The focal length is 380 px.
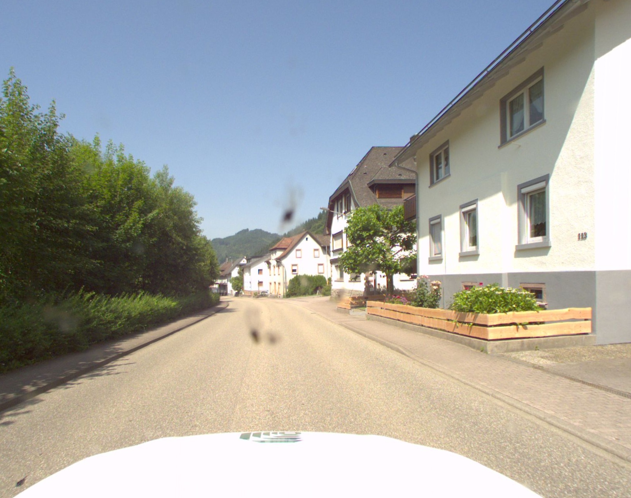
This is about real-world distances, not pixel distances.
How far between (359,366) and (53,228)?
12.9 metres

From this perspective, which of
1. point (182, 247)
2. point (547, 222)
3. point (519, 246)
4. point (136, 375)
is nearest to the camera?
point (136, 375)

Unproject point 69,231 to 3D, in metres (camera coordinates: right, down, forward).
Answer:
(-9.89, -0.72, 14.05)

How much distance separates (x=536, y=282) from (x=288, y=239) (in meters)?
64.2

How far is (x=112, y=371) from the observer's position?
7256 millimetres

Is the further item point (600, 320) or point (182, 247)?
point (182, 247)

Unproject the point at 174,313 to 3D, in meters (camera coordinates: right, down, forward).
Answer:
(-8.00, 3.55, 20.04)

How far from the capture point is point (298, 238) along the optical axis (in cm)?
7133

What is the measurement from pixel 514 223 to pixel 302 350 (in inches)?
283

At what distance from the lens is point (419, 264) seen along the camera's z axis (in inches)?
723

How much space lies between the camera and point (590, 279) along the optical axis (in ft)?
29.9

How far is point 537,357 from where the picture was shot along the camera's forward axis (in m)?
7.92

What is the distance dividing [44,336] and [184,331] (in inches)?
312

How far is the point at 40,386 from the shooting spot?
574 centimetres

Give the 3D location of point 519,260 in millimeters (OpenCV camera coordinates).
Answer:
(5618, 382, 11556)

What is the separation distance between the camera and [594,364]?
23.5ft

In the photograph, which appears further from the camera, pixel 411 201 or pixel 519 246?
pixel 411 201

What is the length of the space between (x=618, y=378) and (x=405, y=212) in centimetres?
1432

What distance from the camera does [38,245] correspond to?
14.3 metres

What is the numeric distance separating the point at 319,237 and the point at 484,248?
61.1 meters

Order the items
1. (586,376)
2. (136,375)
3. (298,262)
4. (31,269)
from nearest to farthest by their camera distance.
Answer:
(586,376), (136,375), (31,269), (298,262)

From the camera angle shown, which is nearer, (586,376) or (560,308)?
(586,376)

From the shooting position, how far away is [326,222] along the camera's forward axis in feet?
121
